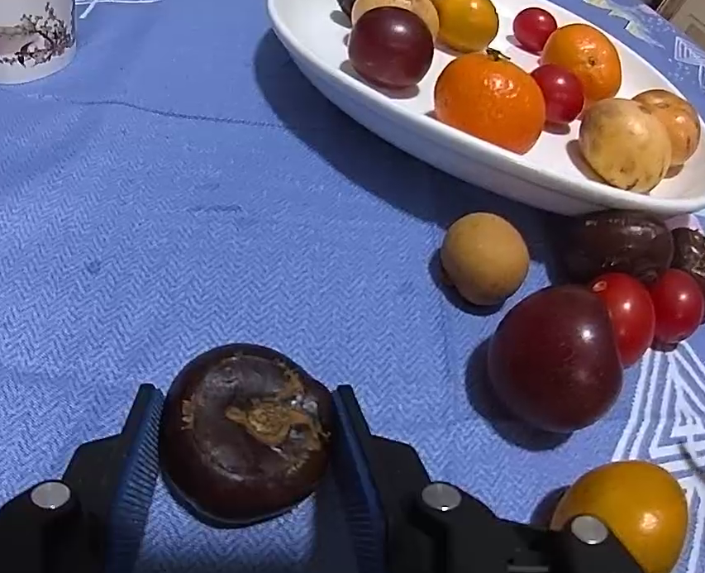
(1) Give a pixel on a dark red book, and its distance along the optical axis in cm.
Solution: not in frame
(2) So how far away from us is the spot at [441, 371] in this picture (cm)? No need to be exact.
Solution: 15
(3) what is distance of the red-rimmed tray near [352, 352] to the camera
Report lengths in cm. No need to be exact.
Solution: red-rimmed tray not found
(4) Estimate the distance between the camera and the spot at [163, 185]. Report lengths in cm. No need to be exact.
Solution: 17
